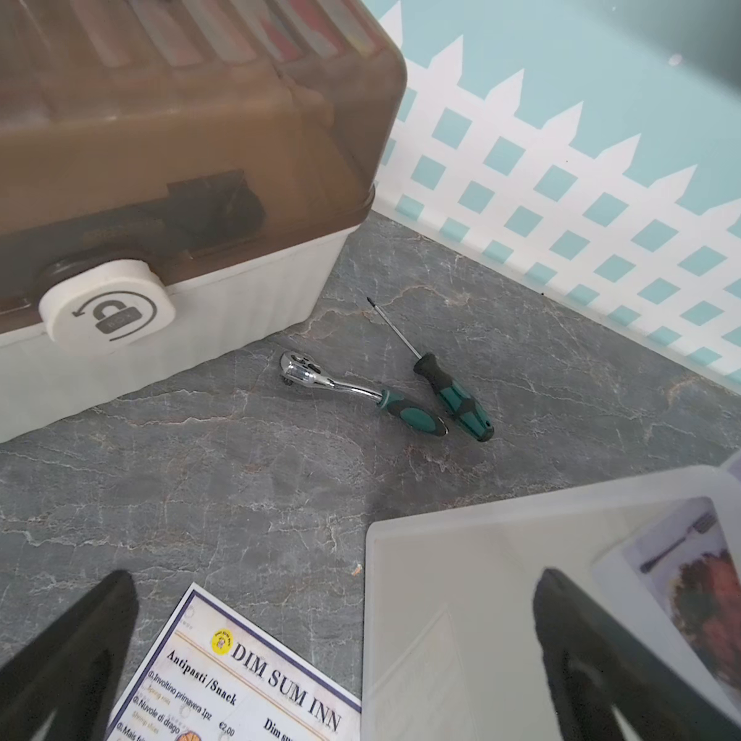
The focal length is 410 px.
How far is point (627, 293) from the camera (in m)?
0.503
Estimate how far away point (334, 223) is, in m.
0.241
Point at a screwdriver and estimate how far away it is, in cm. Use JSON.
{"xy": [455, 397], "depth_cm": 36.1}
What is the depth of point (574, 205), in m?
0.442
